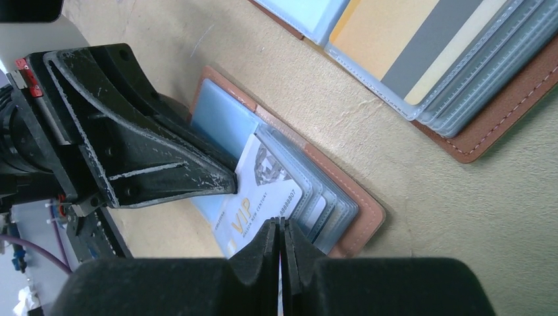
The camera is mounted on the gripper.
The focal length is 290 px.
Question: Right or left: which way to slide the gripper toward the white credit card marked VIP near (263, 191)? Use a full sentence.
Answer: Relative to my fingers, the white credit card marked VIP near (263, 191) is on my left.

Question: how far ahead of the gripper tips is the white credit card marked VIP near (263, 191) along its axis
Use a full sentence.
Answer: Measured along the approach axis, the fingertips are short of the white credit card marked VIP near (263, 191) by 1.8 centimeters.

